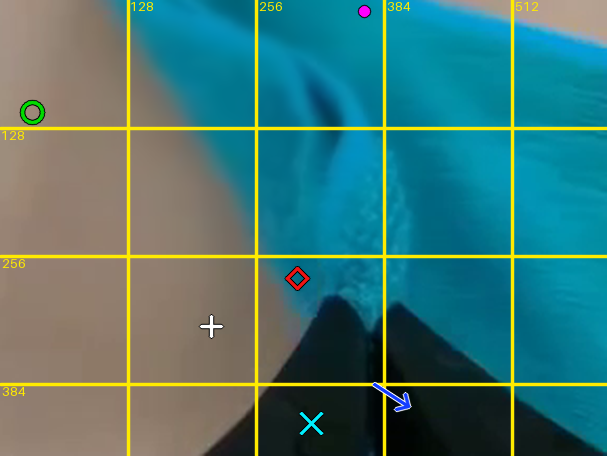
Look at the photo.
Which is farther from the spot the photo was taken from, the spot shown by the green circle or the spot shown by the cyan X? spot shown by the green circle
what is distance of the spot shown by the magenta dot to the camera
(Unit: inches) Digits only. 6.9
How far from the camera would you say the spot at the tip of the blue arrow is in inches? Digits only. 2.9
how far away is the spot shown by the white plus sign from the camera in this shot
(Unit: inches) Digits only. 6.4
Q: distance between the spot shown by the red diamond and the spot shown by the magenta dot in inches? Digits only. 2.8
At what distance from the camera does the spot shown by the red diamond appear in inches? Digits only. 6.4
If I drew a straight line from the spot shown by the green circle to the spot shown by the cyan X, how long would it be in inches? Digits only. 4.9
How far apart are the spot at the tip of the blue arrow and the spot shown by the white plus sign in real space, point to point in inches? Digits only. 3.8
